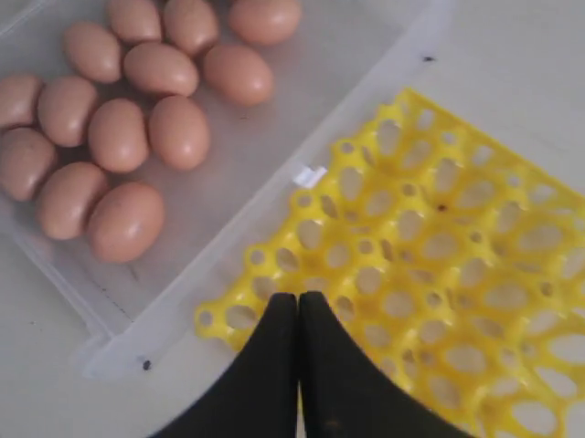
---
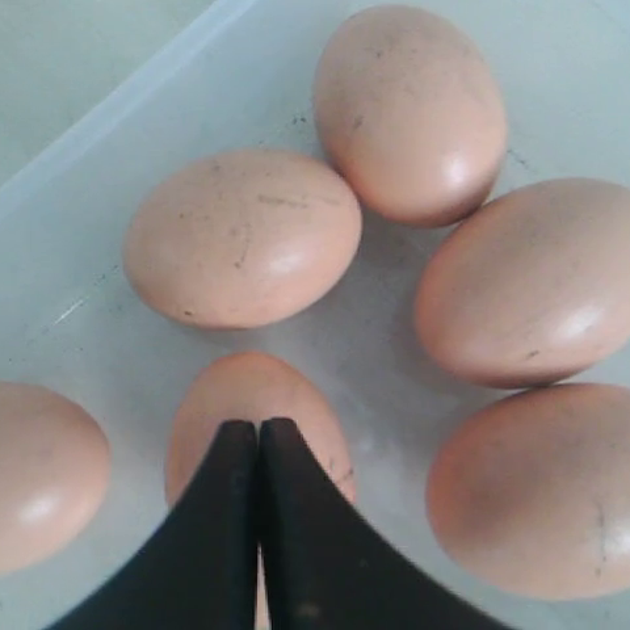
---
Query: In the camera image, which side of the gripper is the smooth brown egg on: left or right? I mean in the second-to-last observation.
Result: left
